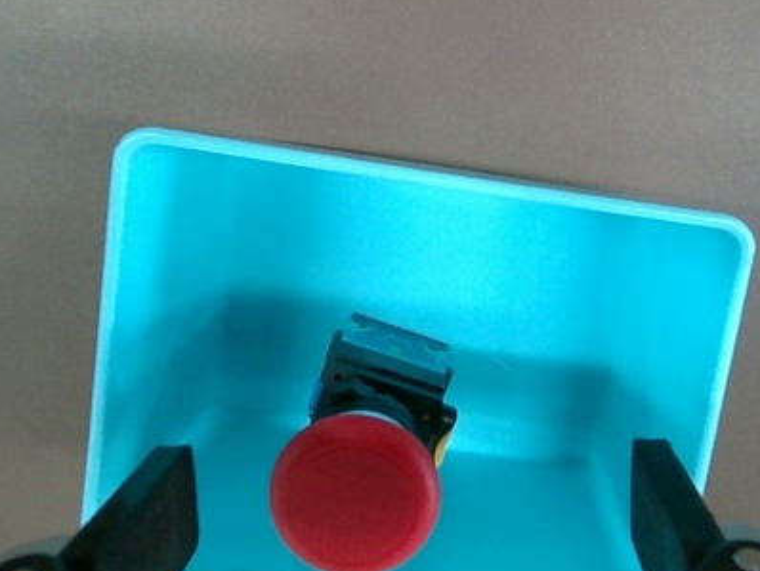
Query: Do you know how far the fingertips are from the red button at (358,493)? Use a full sentence.
Result: Distance from the claw tips to the red button at (358,493) is estimated at 0.016 metres.
